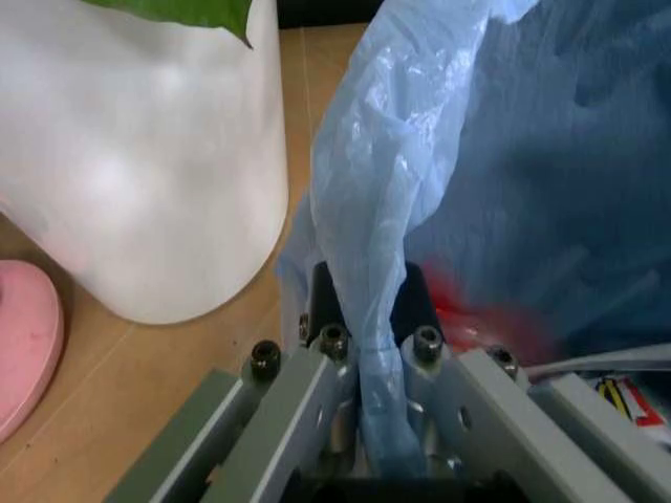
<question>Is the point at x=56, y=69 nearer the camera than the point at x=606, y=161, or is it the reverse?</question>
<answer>point at x=606, y=161</answer>
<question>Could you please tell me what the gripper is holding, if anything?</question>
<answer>Translucent blue plastic</answer>
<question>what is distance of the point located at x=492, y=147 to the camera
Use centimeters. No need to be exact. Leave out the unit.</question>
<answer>19</answer>
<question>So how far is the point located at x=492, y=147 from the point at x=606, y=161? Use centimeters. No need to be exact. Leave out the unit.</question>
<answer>6</answer>
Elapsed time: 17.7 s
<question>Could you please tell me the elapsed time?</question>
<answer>17.7 s</answer>
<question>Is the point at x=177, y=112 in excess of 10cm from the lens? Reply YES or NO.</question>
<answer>YES</answer>
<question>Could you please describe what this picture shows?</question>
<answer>A gripper's grey jaws are closed on translucent blue plastic, with a large white rounded container, part of a green leaf and a pink object to the left, and more bluish plastic with something red to the right.</answer>
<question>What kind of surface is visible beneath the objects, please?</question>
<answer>The surface is a tan or light brown floor or tabletop with thin lines on it.</answer>
